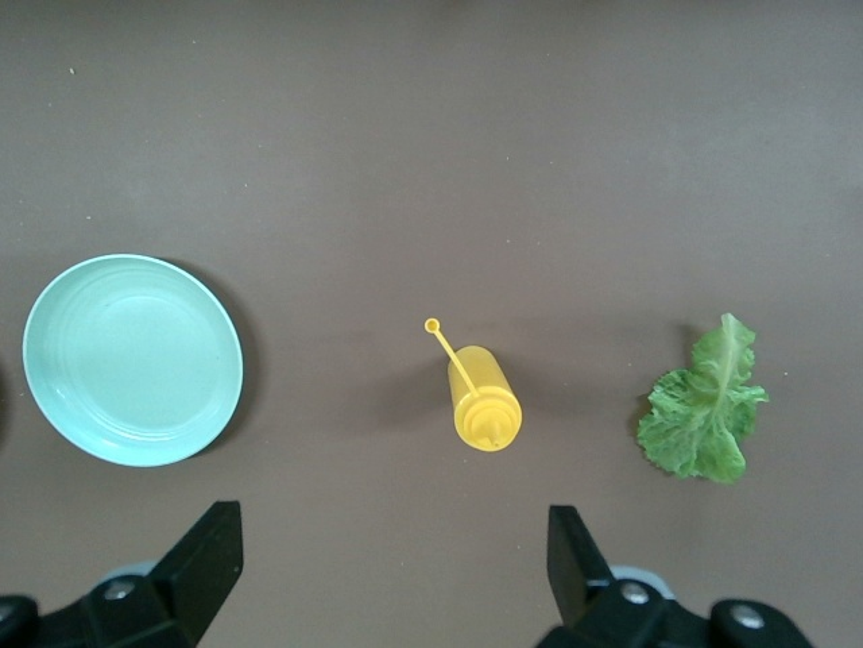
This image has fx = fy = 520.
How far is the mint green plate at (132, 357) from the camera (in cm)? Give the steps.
Real span ≈ 19.8 cm
Edges: (23, 361), (242, 361)
Span in pixels = 242 - 23 = 219 px
Depth = focal length × real span / span in pixels = 520 × 19.8 / 219 = 47.0 cm
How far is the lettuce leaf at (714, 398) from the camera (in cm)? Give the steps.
Real span ≈ 10.2 cm
Edges: (658, 379), (754, 412)
Span in pixels = √((754 - 658)² + (412 - 379)²) = 102 px
Depth = focal length × real span / span in pixels = 520 × 10.2 / 102 = 52.0 cm
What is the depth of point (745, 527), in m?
0.535
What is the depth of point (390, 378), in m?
0.503
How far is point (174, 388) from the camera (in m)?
0.497
